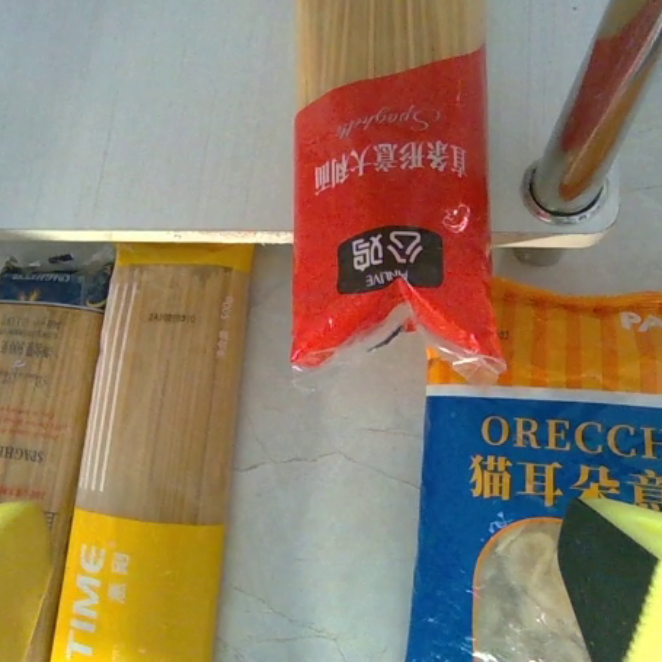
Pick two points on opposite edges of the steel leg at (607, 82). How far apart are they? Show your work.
Real size ≈ 1.8 cm
Opposite edges: (579, 70), (639, 97)
Size in the image = √((639 − 579)² + (97 − 70)²) = 66 px
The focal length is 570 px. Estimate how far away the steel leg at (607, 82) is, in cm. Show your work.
Depth = focal length × real size ÷ size in the image = 570 × 1.8 ÷ 66 = 15.5 cm
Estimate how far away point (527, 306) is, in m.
0.244
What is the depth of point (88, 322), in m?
0.315
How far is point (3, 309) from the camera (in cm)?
32.6
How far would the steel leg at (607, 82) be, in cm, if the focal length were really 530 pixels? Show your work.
Depth = focal length × real size ÷ size in the image = 530 × 1.8 ÷ 66 = 14.5 cm
